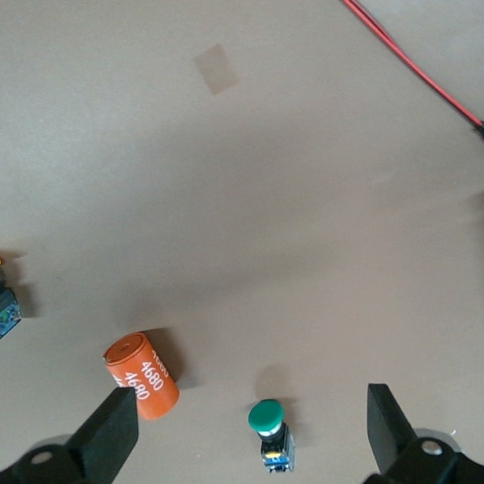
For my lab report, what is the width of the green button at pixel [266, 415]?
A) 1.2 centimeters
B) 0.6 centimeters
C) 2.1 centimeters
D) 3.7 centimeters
D
